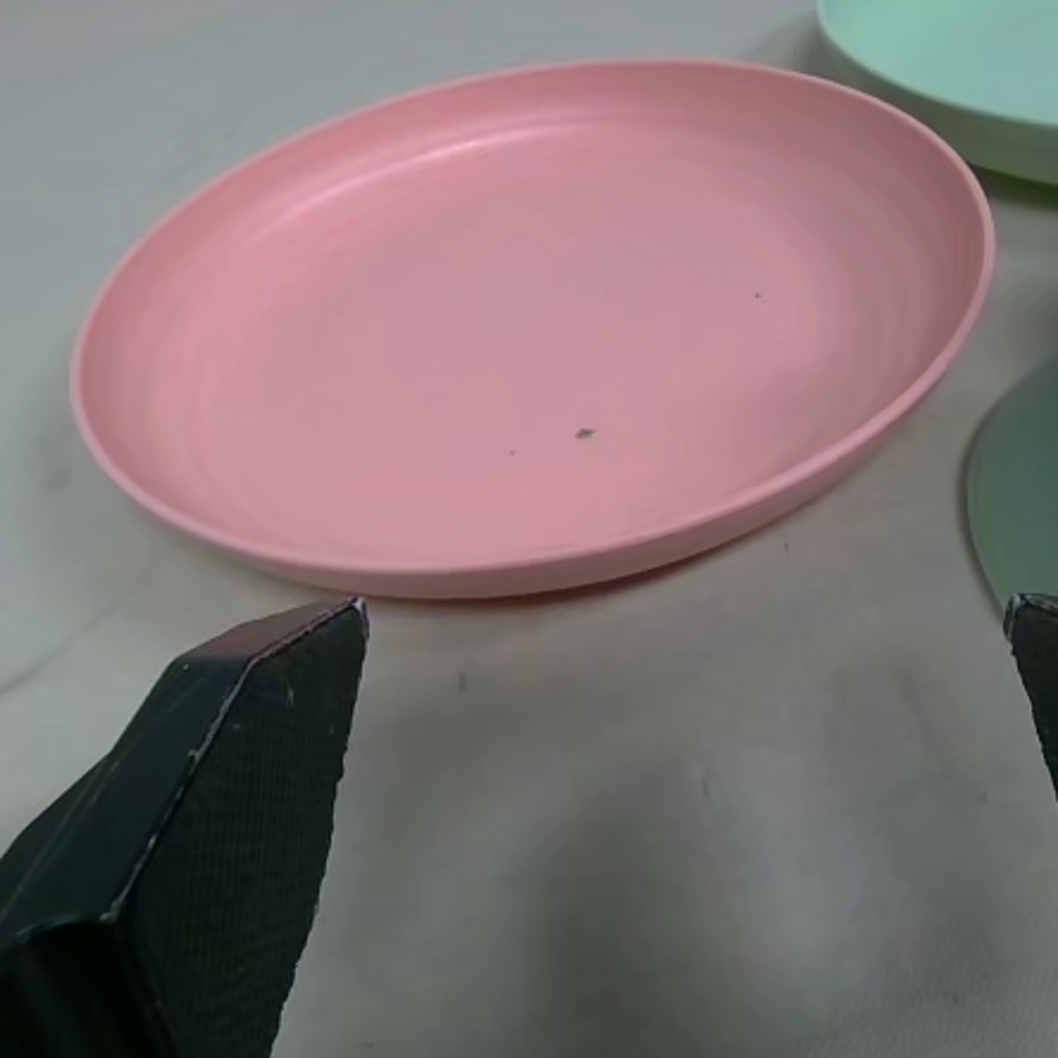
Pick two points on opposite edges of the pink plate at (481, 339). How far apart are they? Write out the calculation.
Real span ≈ 17.9 cm
Endpoints: (74, 416), (992, 244)
Span in pixels = √((992 − 74)² + (416 − 244)²) = 934 px
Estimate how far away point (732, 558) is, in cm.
17.2
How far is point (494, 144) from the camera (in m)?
0.27
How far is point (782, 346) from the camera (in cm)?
20.3
